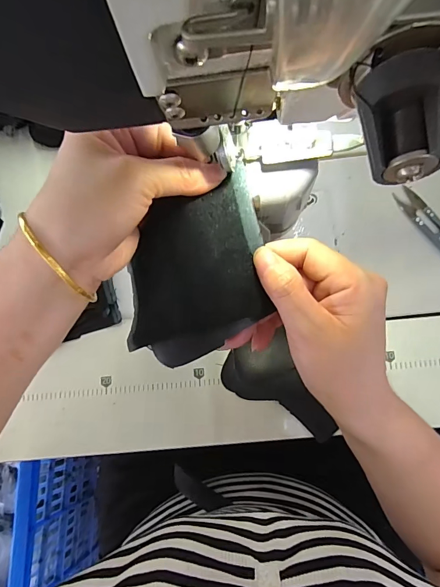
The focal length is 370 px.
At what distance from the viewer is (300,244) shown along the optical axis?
228mm

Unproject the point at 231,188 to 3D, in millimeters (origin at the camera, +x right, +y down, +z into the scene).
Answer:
(7, -61, 233)

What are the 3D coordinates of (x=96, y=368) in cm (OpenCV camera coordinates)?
(-13.2, 8.2, 39.8)

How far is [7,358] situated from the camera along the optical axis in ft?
0.725

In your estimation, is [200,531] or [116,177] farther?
[200,531]

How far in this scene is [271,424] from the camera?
1.218ft

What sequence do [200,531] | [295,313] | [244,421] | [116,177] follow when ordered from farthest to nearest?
1. [244,421]
2. [200,531]
3. [295,313]
4. [116,177]

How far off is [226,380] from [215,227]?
0.673 feet

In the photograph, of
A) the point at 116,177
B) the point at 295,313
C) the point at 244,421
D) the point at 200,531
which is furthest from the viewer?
the point at 244,421

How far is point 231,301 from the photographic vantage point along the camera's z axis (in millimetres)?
231

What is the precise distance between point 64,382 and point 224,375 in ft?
0.562

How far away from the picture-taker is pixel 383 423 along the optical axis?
221 mm

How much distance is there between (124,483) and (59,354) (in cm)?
21.6

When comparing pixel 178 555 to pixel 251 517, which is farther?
pixel 251 517

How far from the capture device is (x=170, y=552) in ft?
0.713

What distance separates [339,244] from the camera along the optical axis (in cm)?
40.6

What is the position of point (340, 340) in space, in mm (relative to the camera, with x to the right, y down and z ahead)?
(67, 27, 206)

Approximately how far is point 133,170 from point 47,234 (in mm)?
53

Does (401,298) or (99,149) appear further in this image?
(401,298)

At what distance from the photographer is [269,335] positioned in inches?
9.93

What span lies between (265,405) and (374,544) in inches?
6.54

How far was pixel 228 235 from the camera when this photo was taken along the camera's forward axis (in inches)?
9.07

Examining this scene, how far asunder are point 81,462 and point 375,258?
0.659 metres
